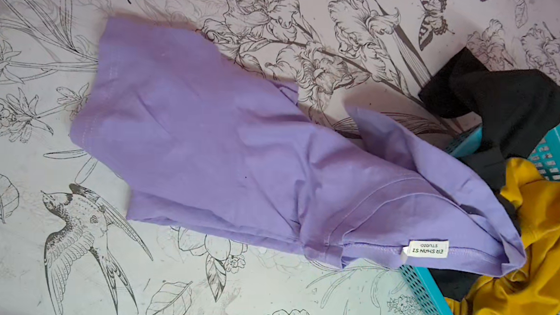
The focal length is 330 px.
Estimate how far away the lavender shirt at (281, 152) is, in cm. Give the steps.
Actual span ≈ 42.3 cm
Edge pixels: (84, 107), (498, 202)
Span in pixels = √((498 - 84)² + (202 - 107)²) = 425 px
Distance from the camera = focal length × actual span / span in pixels = 330 × 42.3 / 425 = 32.8 cm
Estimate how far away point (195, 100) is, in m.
0.336
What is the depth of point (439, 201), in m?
0.329
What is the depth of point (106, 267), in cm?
34.6
